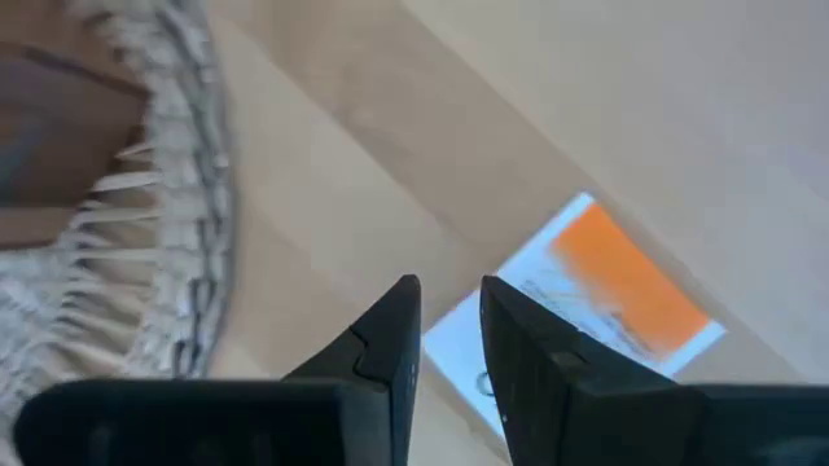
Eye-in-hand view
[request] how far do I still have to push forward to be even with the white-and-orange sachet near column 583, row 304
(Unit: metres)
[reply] 0.03
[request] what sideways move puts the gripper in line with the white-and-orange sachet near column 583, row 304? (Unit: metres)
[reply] 0.05 right
